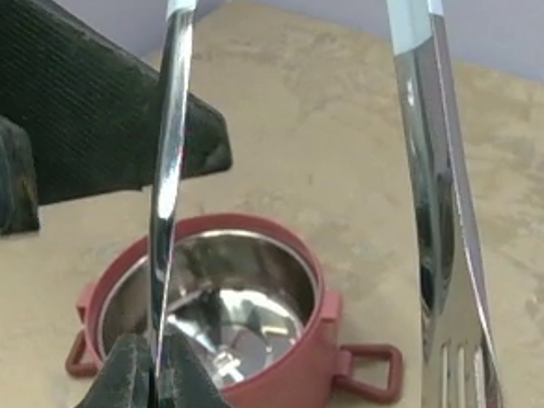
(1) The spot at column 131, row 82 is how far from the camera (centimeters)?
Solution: 17.2 cm or so.
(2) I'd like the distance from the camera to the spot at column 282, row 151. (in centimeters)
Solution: Maybe 67.6 cm.
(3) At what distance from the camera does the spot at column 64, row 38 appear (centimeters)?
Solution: The camera is 17.3 cm from the spot at column 64, row 38.
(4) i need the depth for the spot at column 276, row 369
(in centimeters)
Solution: Around 42.9 cm.
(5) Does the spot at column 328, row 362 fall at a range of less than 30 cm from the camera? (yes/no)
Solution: no
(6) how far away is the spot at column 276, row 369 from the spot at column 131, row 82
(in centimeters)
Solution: Around 28.3 cm, point to point.
